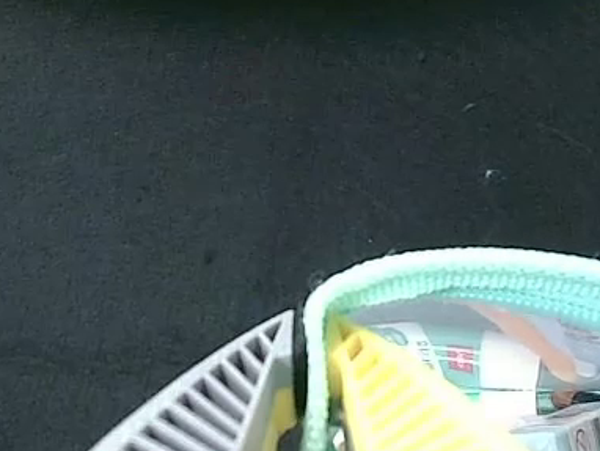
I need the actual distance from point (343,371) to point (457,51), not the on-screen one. 31.3 cm.
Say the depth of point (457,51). 39.5 cm.
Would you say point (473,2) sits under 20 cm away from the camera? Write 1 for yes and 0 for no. 0
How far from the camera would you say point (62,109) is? 42.3 cm.
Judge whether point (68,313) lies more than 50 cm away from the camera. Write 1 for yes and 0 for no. 0
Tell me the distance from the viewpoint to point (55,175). 40.3 cm.
